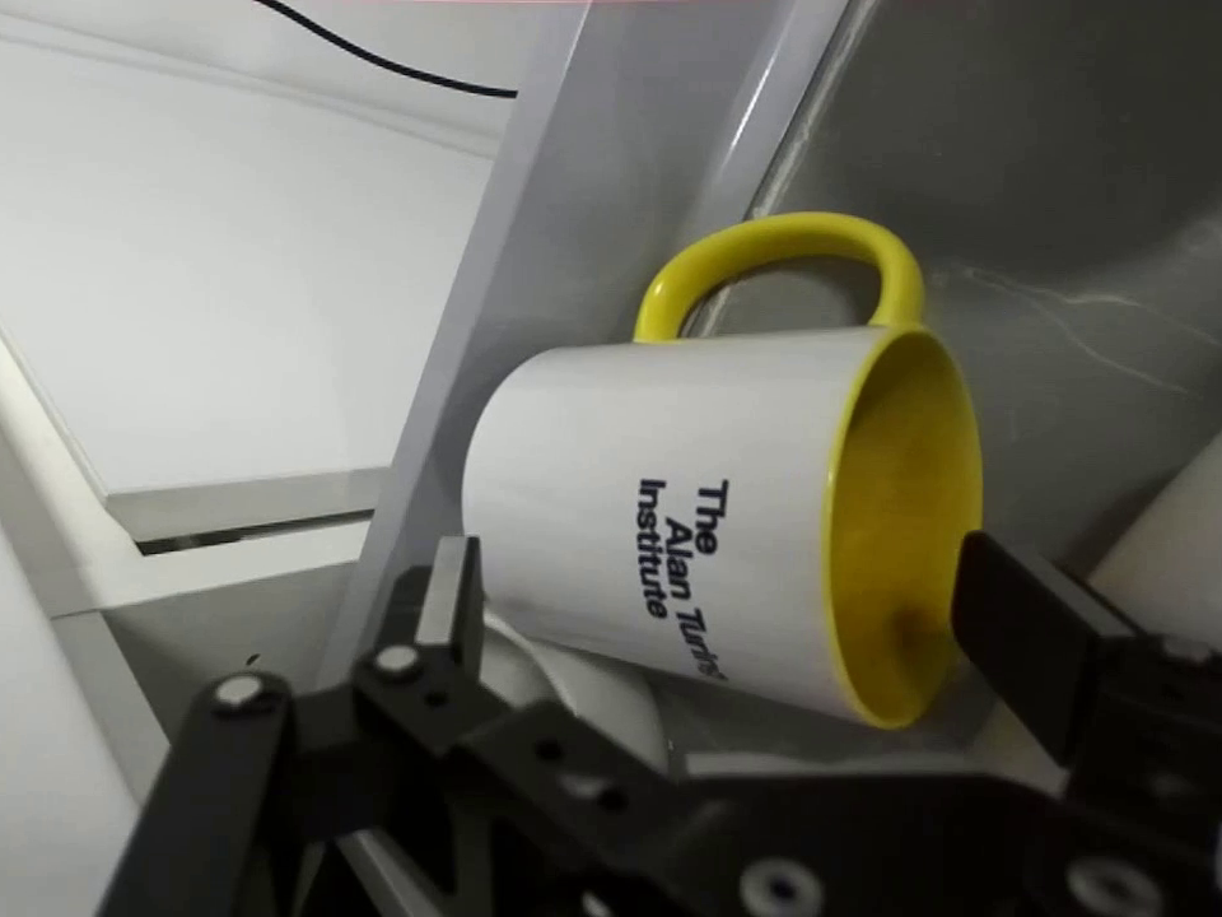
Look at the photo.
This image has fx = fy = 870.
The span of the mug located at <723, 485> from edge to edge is 12 cm.
